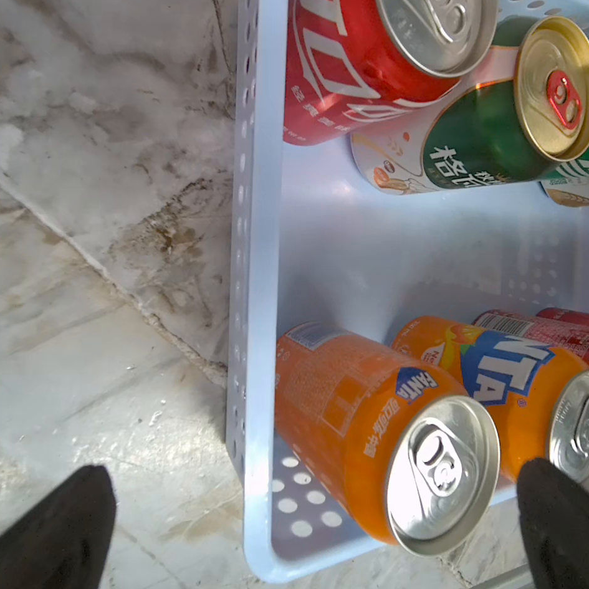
How do the gold-topped can near column 514, row 122 and the red can near column 393, row 2 compare, which is closer to the camera?
the red can
Would the orange can near column 381, row 423 go between two walls 4 in apart?
yes
